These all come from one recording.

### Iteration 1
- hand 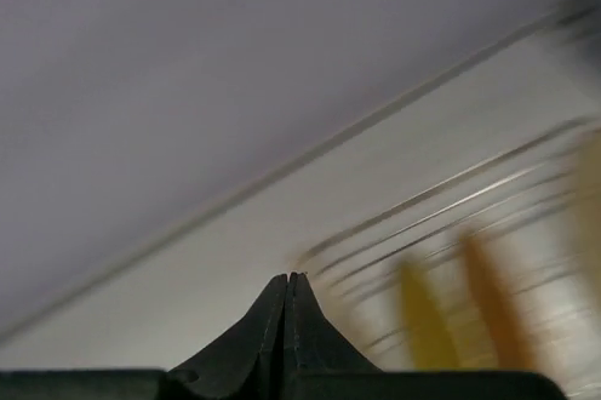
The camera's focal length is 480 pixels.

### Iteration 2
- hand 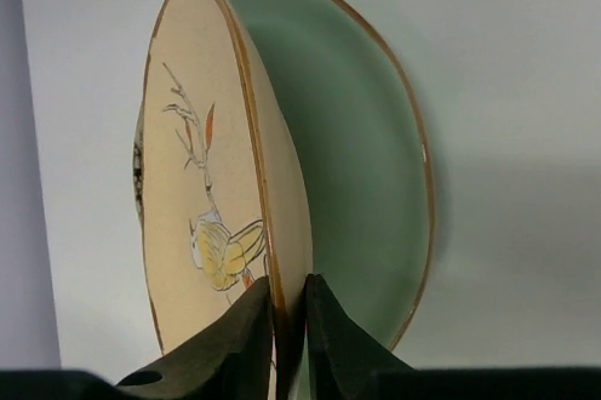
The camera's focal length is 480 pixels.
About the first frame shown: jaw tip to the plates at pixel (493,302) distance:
37.3 cm
